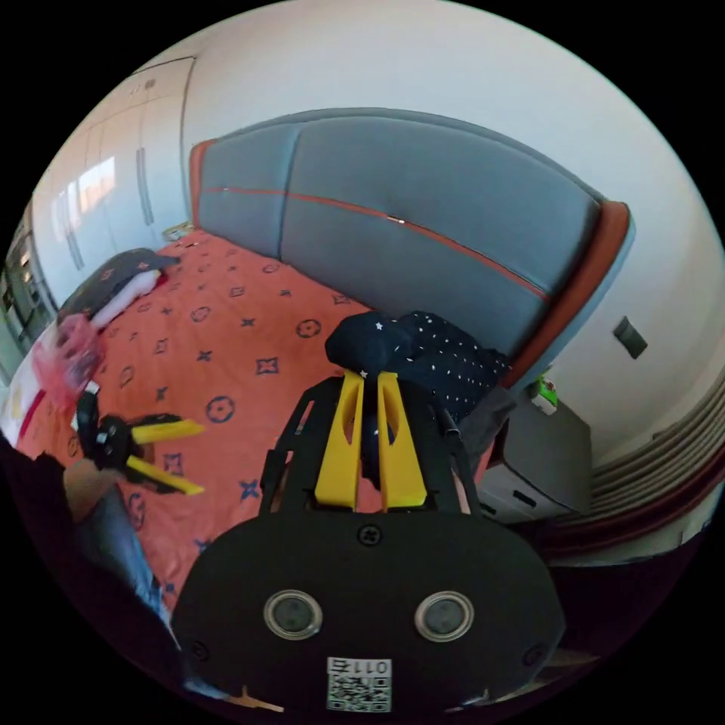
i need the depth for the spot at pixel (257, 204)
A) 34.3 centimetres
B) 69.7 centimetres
B

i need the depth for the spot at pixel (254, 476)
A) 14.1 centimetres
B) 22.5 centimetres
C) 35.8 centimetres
C

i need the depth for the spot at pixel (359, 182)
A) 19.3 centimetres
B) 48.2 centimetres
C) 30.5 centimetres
B

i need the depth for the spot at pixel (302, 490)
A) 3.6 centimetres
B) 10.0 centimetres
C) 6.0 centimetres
C

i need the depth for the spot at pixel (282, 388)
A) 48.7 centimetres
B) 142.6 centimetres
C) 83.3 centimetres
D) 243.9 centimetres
A

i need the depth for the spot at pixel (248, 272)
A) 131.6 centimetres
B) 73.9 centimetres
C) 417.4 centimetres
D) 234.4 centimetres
B

